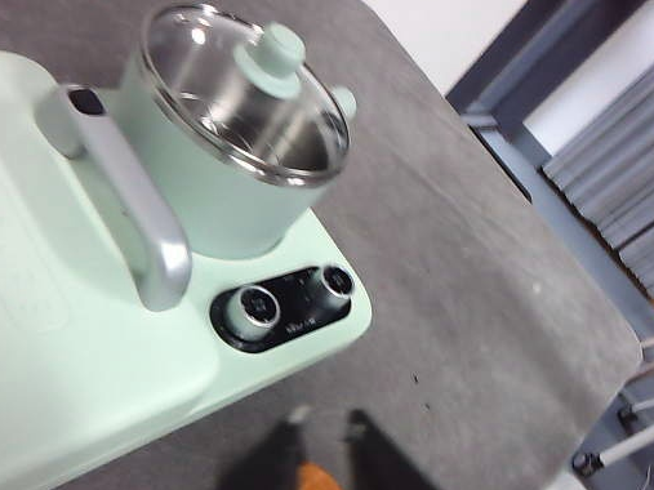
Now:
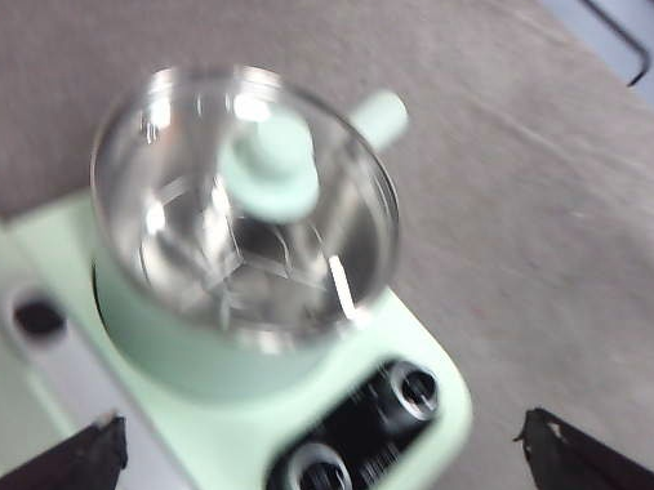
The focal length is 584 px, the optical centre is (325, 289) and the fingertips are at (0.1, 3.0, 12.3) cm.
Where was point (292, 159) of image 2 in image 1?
[289, 56]
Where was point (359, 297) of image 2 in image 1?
[311, 169]
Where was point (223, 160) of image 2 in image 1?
[237, 55]
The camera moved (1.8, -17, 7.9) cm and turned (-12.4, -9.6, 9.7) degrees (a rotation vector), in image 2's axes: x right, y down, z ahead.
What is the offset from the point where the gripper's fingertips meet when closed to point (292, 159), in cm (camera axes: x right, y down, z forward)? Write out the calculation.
In image 1: (289, 56)
Lens distortion: small
Corrected for the turn = (289, 56) rotated by (12.4, 9.6, -9.7) degrees = (334, -104)
Disparity in y = -104 − 159 = -263 px
Pixels from centre = -104 − 289 = -393 px
Depth = (focal length × move down − pixels from centre × move ahead) / disparity = (584 × (-17) − (-393) × 7.9) / (-263) = (-9928 − (-3104.7)) / (-263) = -6823.3 / (-263) = 25.9 cm
Right of the camera = (x − centre x) × depth / focal length = (292 − 325) × 25.9 / 584 = -1.5 cm
Down from the camera = (y − centre y) × depth / focal length = (159 − 289) × 25.9 / 584 = -5.8 cm
Offset = (right, down, depth) − fingertips = (-1.5, -5.8, 25.9) − (0.1, 3.0, 12.3) = (-1.6, -8.8, 13.6) cm
Is that point where the fingertips would close? no
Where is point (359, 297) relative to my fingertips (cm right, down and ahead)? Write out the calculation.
In image 1: (311, 169)
Lens distortion: small
Corrected for the turn = (311, 169) rotated by (12.4, 9.6, -9.7) degrees = (379, 24)
Disparity in y = 24 − 297 = -273 px
Pixels from centre = 24 − 289 = -265 px
Depth = (focal length × move down − pixels from centre × move ahead) / disparity = (584 × (-17) − (-265) × 7.9) / (-273) = (-9928 − (-2093.5)) / (-273) = -7834.5 / (-273) = 28.7 cm
Right of the camera = (x − centre x) × depth / focal length = (359 − 325) × 28.7 / 584 = 1.7 cm
Down from the camera = (y − centre y) × depth / focal length = (297 − 289) × 28.7 / 584 = 0.4 cm
Offset = (right, down, depth) − fingertips = (1.7, 0.4, 28.7) − (0.1, 3.0, 12.3) = (1.6, -2.6, 16.4) cm
Is that point where the fingertips would close? no
